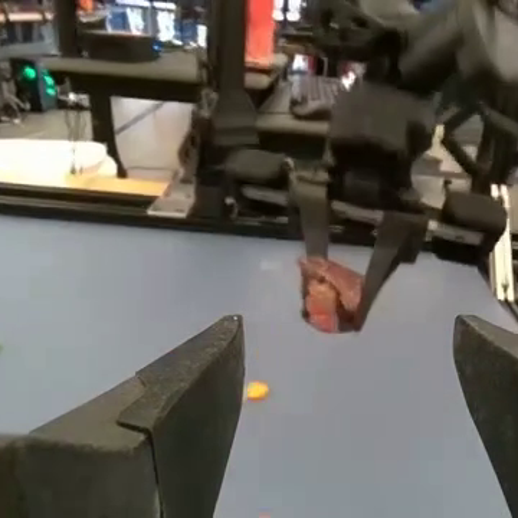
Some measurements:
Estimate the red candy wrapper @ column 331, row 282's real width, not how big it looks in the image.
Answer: 0.037 m
